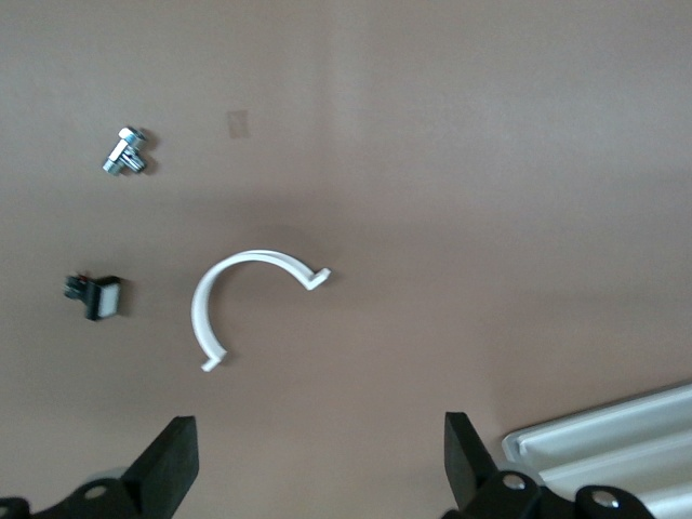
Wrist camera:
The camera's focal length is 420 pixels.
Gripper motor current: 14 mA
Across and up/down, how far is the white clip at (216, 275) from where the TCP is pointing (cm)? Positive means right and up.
[-14.8, +2.0]
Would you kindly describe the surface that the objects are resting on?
They are resting on a plain, smooth, beige-brown surface.
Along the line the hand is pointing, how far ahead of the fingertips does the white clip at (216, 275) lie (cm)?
33.7
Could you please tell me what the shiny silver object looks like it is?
A small metal pipe fitting
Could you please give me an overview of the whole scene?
A few small objects are spread out on a plain brownish surface: a shiny metal piece, a small black part with a pale face, and a curved white piece. Part of a pale, shiny tray-like item is visible at the lower right. Two black gripper fingers reach in from the bottom edge.
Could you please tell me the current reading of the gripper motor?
14 mA
